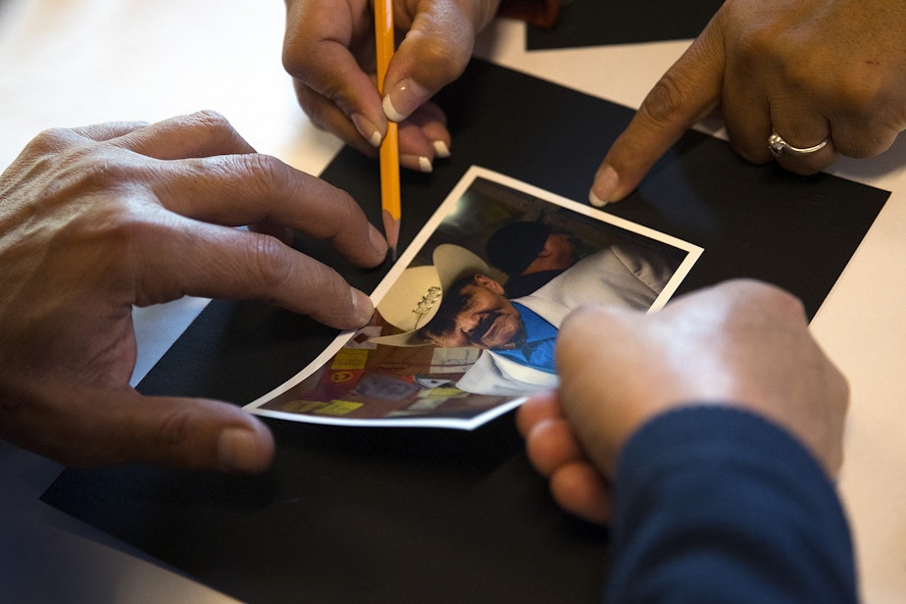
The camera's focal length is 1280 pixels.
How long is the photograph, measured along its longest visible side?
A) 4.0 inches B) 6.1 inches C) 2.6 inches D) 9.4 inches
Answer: B
